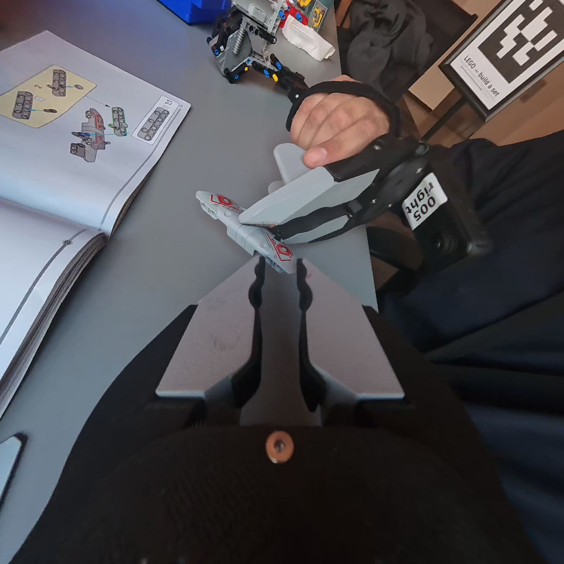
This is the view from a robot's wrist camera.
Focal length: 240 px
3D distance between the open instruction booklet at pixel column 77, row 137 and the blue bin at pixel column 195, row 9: 0.316 meters.
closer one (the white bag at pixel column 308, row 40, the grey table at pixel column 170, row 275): The grey table.
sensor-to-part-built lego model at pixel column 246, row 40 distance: 0.294 meters.
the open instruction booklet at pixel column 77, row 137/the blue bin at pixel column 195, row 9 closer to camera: The open instruction booklet.
